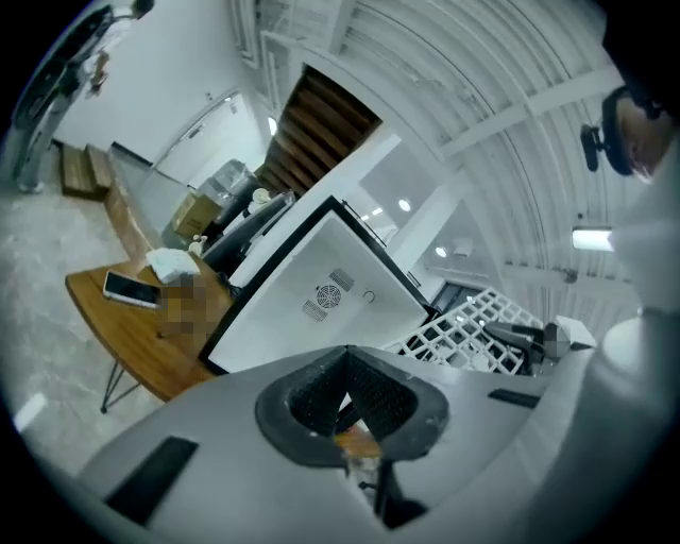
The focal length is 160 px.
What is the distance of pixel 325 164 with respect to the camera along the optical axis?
84.14 inches

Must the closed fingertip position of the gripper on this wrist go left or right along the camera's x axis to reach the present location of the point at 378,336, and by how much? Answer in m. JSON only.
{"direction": "right", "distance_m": 0.108}

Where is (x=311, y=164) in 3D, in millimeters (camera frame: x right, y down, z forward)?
(-501, -1679, 2284)

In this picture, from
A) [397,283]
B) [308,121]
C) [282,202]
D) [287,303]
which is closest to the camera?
[397,283]

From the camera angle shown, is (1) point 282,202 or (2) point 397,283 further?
(1) point 282,202

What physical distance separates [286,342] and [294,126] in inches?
113.06

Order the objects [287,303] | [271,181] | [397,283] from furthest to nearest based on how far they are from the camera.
[271,181] → [287,303] → [397,283]

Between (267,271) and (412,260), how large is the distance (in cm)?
128.7

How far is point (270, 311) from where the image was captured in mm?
486

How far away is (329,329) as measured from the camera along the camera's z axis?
1.876ft

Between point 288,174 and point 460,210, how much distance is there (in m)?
2.788

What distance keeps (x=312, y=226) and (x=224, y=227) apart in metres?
2.250

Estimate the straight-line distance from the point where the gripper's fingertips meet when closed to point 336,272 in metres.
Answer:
0.444

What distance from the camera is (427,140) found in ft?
4.092

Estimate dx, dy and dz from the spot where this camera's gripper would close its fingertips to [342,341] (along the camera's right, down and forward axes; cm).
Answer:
(-0.9, 22.7, 46.7)

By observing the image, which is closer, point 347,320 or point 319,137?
point 347,320

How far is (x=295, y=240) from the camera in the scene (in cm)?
29.3

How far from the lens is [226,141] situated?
8.026 feet

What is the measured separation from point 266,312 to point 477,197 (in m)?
2.336

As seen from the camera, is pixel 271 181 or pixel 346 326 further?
pixel 271 181

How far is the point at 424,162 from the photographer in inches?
57.39

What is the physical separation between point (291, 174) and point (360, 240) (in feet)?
9.661

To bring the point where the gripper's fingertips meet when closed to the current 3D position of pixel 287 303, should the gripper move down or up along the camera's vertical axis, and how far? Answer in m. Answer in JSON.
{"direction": "down", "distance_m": 0.063}

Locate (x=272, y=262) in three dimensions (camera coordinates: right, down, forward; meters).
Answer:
(-0.133, -0.010, 0.287)

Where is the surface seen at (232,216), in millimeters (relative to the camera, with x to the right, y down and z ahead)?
(-1515, -714, 1876)

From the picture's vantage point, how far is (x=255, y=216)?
1096mm

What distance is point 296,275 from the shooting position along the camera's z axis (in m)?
0.510
